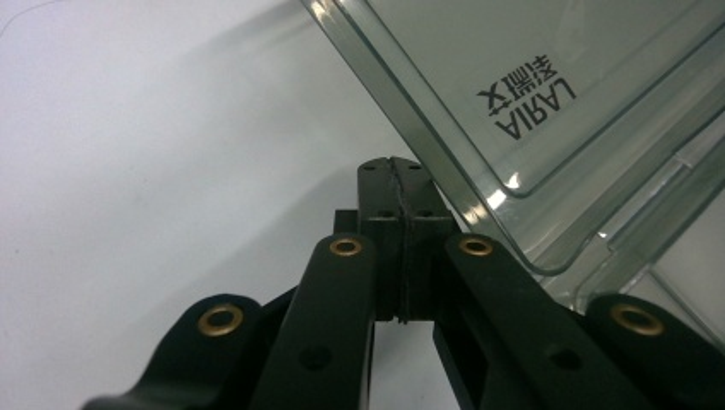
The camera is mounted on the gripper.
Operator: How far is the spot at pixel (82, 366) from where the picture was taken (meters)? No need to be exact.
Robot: 0.09 meters.
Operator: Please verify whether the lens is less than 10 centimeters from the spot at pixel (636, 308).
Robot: Yes
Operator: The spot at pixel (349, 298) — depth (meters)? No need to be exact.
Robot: Looks like 0.06 meters.
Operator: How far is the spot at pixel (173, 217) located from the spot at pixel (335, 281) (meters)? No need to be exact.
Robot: Approximately 0.06 meters.
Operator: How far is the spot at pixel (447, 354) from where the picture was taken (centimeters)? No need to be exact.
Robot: Approximately 8 centimeters.
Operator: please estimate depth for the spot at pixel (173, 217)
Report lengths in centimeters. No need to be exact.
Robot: Roughly 10 centimeters.
